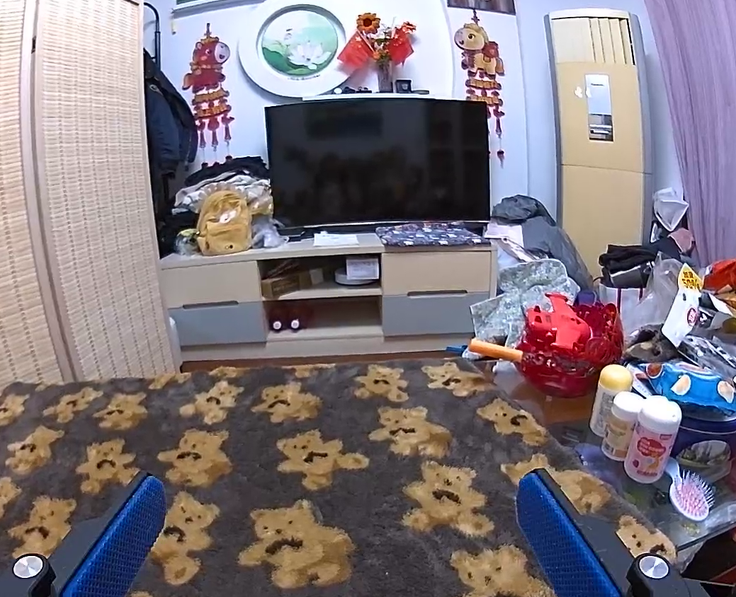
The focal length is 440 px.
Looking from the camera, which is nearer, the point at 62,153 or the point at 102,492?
the point at 102,492

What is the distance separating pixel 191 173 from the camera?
6.843ft

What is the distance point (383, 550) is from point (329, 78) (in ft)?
7.254

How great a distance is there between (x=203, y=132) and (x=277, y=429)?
2002 mm

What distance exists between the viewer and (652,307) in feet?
2.388

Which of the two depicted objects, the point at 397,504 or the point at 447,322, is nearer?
the point at 397,504

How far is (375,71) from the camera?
2088 millimetres

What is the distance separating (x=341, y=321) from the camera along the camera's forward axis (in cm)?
197.7

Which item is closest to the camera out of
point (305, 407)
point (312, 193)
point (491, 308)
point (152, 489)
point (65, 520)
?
point (152, 489)

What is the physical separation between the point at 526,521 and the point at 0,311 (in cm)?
109.0

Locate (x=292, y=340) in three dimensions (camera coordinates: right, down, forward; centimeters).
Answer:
(-32.9, 18.3, 188.9)

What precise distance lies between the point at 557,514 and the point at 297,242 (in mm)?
1898

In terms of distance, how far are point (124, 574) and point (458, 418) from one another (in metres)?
0.589

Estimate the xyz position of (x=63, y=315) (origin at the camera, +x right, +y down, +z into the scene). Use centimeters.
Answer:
(-74.2, 2.0, 88.0)

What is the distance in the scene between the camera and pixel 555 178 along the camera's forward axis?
2173 millimetres

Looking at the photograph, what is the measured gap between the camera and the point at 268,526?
1.359 ft

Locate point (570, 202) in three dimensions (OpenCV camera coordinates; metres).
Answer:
(0.995, -0.494, 1.954)

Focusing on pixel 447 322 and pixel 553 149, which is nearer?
pixel 447 322

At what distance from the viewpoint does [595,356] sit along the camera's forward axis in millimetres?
623

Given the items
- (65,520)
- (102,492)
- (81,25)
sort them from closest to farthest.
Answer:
(65,520)
(102,492)
(81,25)

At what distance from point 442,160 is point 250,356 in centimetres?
132.1

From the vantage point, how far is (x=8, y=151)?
70.1 cm

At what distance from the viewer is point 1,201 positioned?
0.711 meters
